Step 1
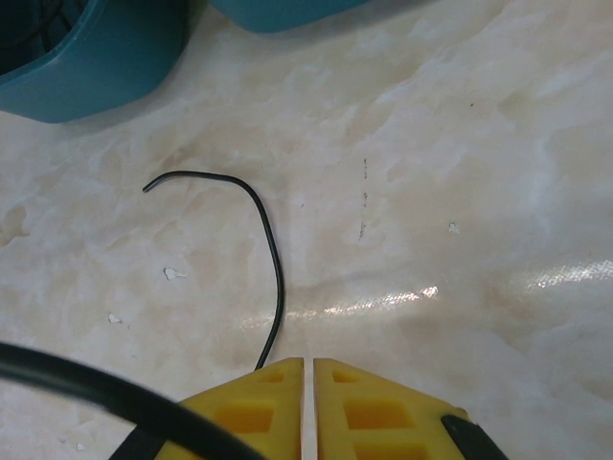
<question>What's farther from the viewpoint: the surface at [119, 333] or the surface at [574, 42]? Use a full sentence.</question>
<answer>Looking at the surface at [119, 333] and the surface at [574, 42], the one further back is the surface at [119, 333].</answer>
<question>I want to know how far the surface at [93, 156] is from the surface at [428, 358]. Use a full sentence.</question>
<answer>Measured point to point, the surface at [93, 156] and the surface at [428, 358] are 9.5 inches apart.</answer>
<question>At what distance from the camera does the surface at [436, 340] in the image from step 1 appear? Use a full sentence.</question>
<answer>The range from the camera to the surface at [436, 340] in the image from step 1 is 6.3 inches.</answer>
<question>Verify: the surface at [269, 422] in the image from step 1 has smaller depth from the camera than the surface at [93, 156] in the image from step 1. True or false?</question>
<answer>true</answer>
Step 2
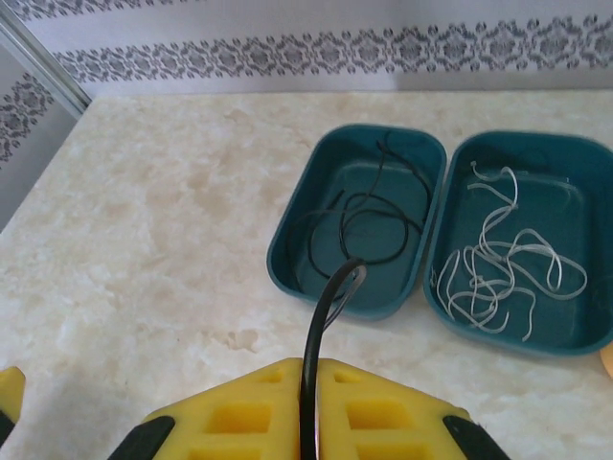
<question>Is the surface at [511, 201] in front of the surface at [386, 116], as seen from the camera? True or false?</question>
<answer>true</answer>
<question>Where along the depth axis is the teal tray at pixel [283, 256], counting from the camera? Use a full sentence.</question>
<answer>The distance from the camera to the teal tray at pixel [283, 256] is 17.7 inches.</answer>
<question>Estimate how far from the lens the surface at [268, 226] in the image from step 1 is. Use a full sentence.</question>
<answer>The camera is separated from the surface at [268, 226] in the image from step 1 by 7.7 inches.</answer>
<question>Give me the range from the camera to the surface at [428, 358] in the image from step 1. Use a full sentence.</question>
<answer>The surface at [428, 358] in the image from step 1 sits 6.3 inches from the camera.</answer>
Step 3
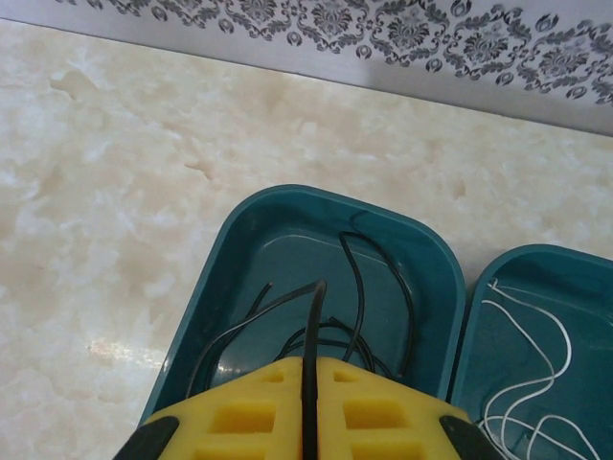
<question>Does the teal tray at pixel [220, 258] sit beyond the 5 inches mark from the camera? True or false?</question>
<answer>true</answer>
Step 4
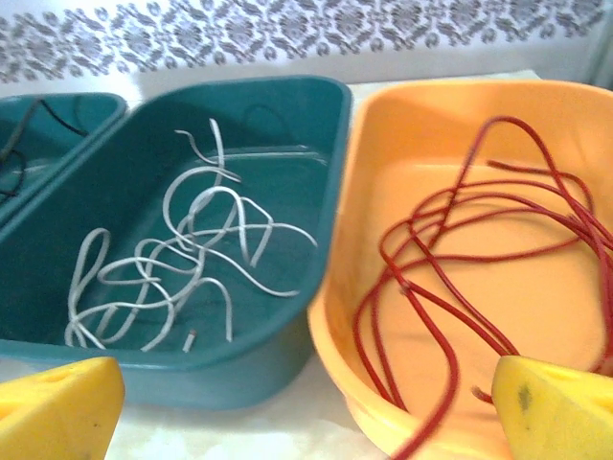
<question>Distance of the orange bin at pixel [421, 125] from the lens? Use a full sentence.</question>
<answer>Relative to the camera, the orange bin at pixel [421, 125] sits at a depth of 11.0 inches.</answer>
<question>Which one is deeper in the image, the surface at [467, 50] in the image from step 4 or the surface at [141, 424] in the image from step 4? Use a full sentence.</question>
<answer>Of the surface at [141, 424] in the image from step 4 and the surface at [467, 50] in the image from step 4, the one with the larger depth is the surface at [467, 50] in the image from step 4.</answer>
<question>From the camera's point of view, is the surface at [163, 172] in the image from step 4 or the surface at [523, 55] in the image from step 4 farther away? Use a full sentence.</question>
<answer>Between the surface at [523, 55] in the image from step 4 and the surface at [163, 172] in the image from step 4, the greater distance from the camera belongs to the surface at [523, 55] in the image from step 4.</answer>
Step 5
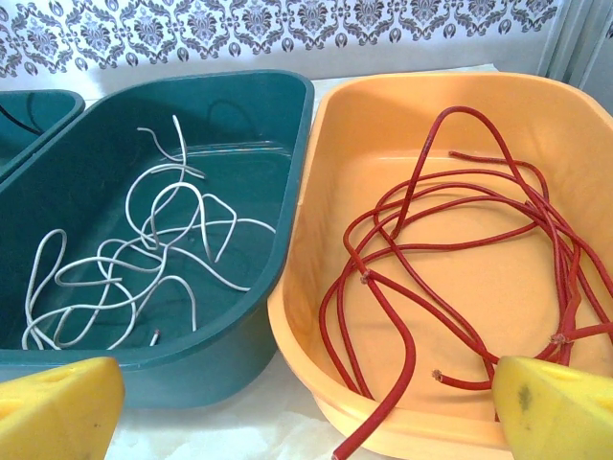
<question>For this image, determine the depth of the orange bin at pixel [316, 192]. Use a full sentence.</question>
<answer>The orange bin at pixel [316, 192] is at a depth of 7.9 inches.</answer>
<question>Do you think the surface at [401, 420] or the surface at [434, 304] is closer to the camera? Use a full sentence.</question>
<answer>For the surface at [401, 420] versus the surface at [434, 304], closer to the camera is the surface at [401, 420].</answer>
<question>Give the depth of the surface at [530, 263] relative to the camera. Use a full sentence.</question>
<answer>The surface at [530, 263] appears at a camera distance of 8.4 inches.</answer>
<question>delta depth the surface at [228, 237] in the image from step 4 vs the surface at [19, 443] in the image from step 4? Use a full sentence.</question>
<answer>Relative to the camera, the surface at [228, 237] in the image from step 4 is deeper than the surface at [19, 443] in the image from step 4 by 7.5 inches.</answer>
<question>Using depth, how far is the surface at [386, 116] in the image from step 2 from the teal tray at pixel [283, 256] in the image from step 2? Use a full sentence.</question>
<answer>The surface at [386, 116] in the image from step 2 and the teal tray at pixel [283, 256] in the image from step 2 sit about 11.2 inches from each other.</answer>
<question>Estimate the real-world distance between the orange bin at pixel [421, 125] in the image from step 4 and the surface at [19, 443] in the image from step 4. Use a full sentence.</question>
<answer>Measured point to point, the orange bin at pixel [421, 125] in the image from step 4 and the surface at [19, 443] in the image from step 4 are 11.0 inches apart.</answer>
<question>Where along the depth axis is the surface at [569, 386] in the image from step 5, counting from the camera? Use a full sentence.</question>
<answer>From where the picture was taken, the surface at [569, 386] in the image from step 5 is about 2.9 inches away.</answer>
